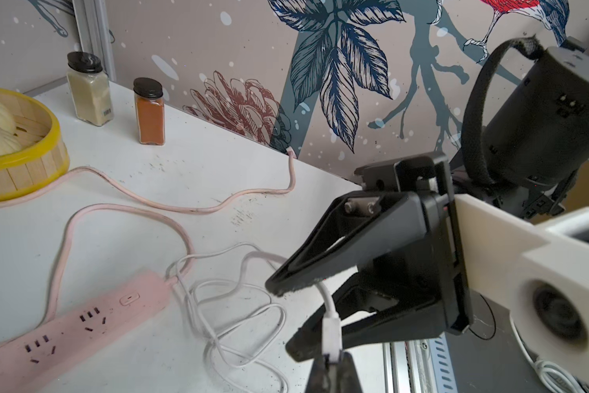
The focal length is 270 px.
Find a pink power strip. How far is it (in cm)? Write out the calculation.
Pixel: (71, 347)
Edge pixels: (37, 327), (65, 371)
Span in pixels = sqrt((65 - 37)**2 + (371 - 327)**2) = 52 px
Real span ~ 5.0 cm
Distance = focal length * real span / span in pixels = 270 * 5.0 / 52 = 26.0 cm
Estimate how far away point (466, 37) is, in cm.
55.1
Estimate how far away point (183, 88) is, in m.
0.670
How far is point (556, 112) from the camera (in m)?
0.146
